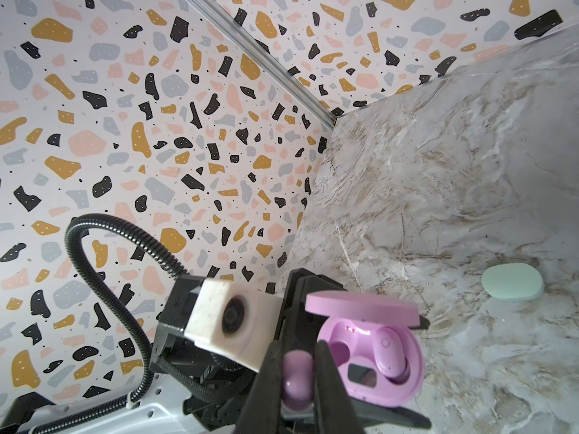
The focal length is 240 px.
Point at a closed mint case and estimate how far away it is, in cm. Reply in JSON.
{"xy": [511, 282], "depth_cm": 30.0}
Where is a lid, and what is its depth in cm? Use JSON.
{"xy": [360, 302], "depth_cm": 11.4}
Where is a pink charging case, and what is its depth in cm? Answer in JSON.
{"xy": [370, 375], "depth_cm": 12.7}
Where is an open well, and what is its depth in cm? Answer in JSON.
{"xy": [338, 349], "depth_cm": 14.5}
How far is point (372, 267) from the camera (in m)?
0.490
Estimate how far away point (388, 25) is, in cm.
51.2
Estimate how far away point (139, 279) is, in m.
0.589
